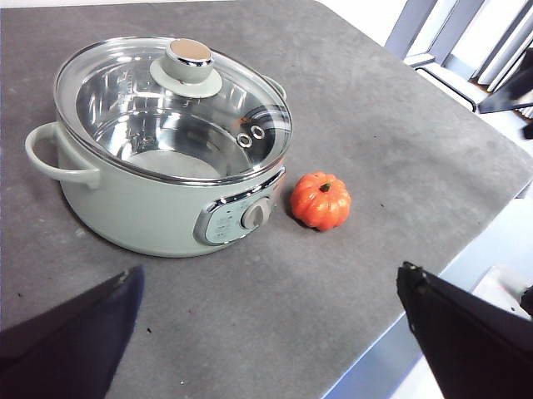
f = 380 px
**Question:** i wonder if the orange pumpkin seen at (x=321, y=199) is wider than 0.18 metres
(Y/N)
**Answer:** N

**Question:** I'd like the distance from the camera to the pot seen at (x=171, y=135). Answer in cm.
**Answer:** 49.6 centimetres

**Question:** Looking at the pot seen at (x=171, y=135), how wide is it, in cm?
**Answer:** 23.3 centimetres

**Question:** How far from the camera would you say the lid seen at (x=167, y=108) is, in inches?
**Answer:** 17.9 inches

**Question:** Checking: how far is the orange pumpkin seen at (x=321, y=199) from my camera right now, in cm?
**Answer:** 49.0 centimetres

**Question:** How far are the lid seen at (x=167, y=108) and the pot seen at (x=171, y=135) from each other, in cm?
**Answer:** 4.9 centimetres

